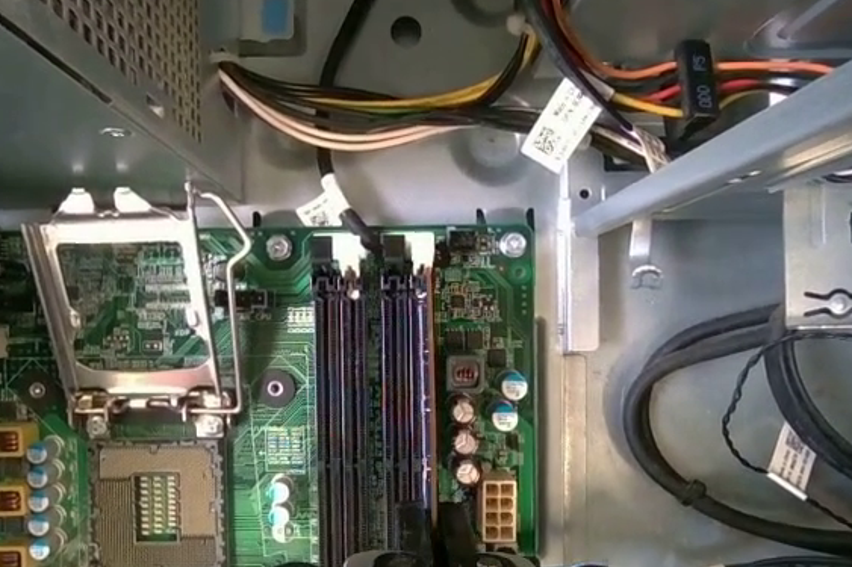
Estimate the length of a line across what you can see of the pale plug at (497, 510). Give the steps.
Real size: about 1.1 cm
Opposite edges: (478, 510), (516, 510)
Apparent size = 516 - 478 = 38 px
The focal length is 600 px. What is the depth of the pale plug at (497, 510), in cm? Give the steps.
Depth = focal length * real size / apparent size = 600 * 1.1 / 38 = 17.4 cm
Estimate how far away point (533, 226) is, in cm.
19.2
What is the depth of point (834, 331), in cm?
14.5
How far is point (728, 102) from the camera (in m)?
0.17
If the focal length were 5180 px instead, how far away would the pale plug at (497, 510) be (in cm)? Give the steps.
Depth = focal length * real size / apparent size = 5180 * 1.1 / 38 = 149.9 cm
